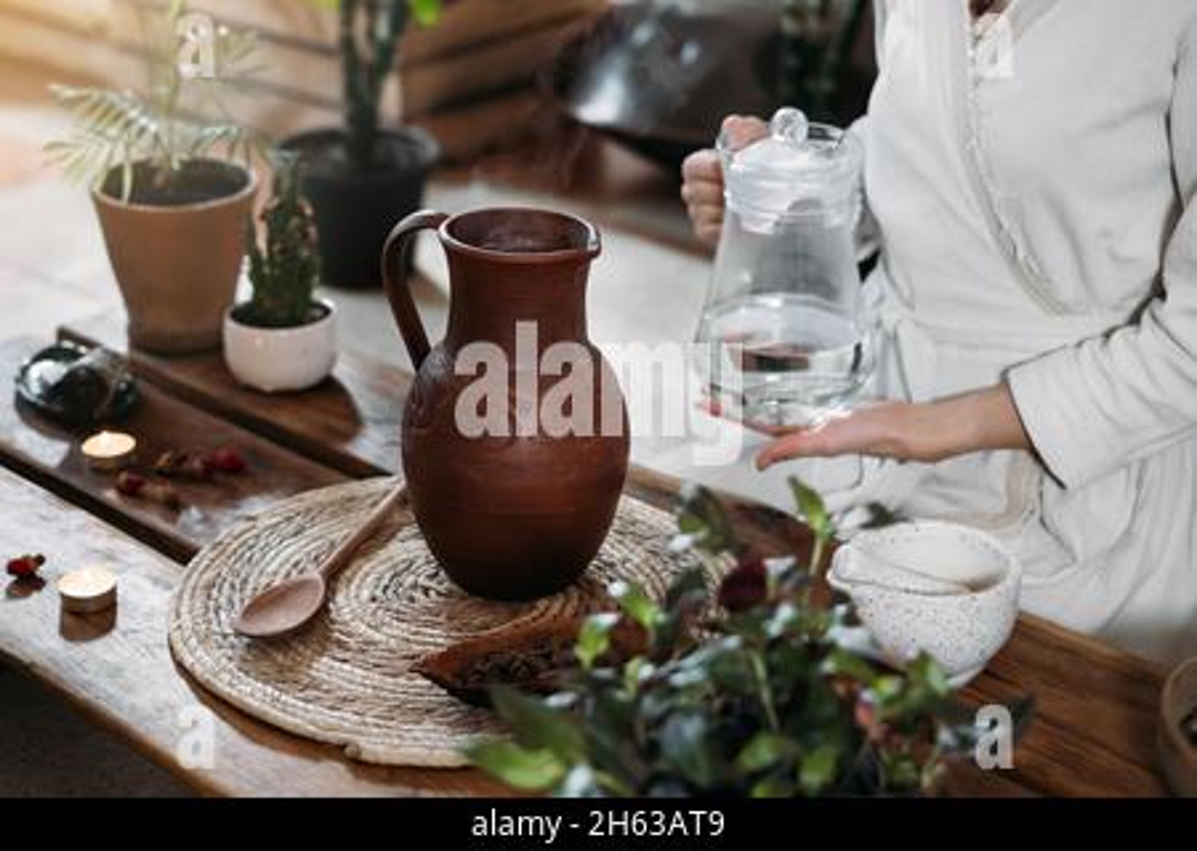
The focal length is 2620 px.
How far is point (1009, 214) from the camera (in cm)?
191.9
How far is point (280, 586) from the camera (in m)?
1.745
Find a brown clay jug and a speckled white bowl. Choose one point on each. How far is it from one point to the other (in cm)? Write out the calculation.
Brown clay jug: pixel (509, 405), depth ≈ 168.7 cm
Speckled white bowl: pixel (927, 594), depth ≈ 163.3 cm
Gap in the image plane ≈ 28.8 cm
Depth gap = 168.7 − 163.3 = 5.4 cm
Total distance = √(gap in the image plane² + depth gap²) = √(28.8² + 5.4²) = 29.3 cm
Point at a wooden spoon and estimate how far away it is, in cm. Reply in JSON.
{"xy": [309, 586], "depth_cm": 175.1}
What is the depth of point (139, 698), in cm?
165.3
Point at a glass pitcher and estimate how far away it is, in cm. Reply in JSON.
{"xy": [788, 277], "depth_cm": 198.3}
